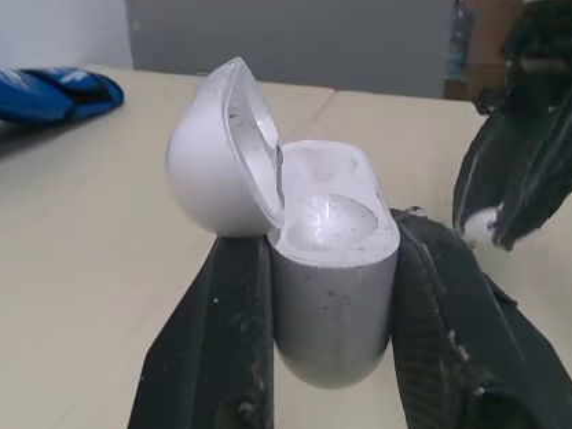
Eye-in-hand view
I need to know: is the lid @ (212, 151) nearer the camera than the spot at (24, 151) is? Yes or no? Yes.
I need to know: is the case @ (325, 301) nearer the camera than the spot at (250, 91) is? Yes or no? Yes.
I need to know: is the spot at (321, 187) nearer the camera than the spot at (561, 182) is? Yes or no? Yes.
